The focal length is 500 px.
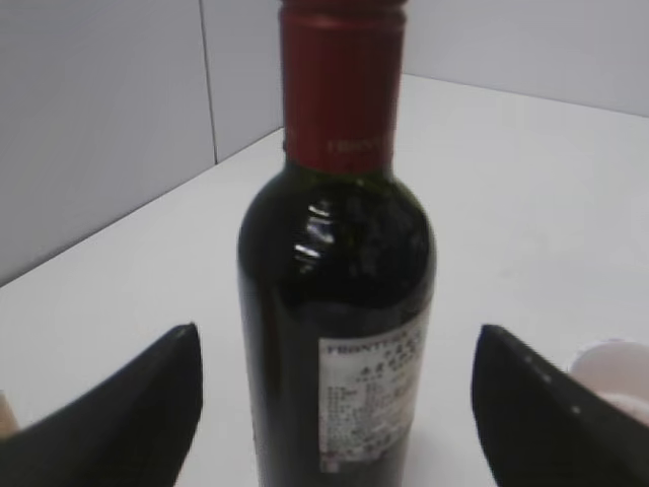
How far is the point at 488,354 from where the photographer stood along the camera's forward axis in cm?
10.9

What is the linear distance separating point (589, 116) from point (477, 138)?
0.183 metres

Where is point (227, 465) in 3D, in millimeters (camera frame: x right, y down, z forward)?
(-45, 106, 226)

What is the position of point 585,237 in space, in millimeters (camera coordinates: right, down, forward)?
(203, 7, 395)

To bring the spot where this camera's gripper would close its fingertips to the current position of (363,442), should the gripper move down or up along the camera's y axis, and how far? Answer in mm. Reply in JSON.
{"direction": "down", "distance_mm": 34}

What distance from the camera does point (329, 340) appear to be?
13.0cm

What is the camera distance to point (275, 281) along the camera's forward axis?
0.128 m

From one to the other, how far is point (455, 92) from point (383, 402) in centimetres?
61.1

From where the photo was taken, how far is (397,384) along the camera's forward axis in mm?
148

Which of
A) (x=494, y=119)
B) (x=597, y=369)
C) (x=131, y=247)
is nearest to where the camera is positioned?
(x=597, y=369)

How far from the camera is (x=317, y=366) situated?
5.38 inches

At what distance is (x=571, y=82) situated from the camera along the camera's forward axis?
2.136 feet

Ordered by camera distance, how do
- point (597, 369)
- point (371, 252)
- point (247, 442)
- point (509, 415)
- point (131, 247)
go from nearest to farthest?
point (509, 415) < point (371, 252) < point (597, 369) < point (247, 442) < point (131, 247)

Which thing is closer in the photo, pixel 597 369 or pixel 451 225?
pixel 597 369

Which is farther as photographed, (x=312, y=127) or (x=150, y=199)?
(x=150, y=199)

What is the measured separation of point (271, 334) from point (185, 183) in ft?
1.225

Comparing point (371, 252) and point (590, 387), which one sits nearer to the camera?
point (371, 252)

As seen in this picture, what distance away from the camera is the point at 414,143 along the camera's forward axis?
21.33 inches

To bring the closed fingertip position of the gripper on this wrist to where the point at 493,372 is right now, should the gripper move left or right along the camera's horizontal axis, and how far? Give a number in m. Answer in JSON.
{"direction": "right", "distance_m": 0.033}

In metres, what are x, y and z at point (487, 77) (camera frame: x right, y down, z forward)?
(0.222, -0.210, 0.696)

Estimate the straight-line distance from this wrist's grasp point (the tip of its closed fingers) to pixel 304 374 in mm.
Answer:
23

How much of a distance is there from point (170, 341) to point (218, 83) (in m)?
0.424

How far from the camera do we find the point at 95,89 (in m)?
0.364

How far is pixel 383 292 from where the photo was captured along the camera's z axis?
12.6cm

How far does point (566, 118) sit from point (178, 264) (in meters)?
0.501

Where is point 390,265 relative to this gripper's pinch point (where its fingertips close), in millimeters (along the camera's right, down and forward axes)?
(14, -23, 5)

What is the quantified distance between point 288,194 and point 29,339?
25.4 cm
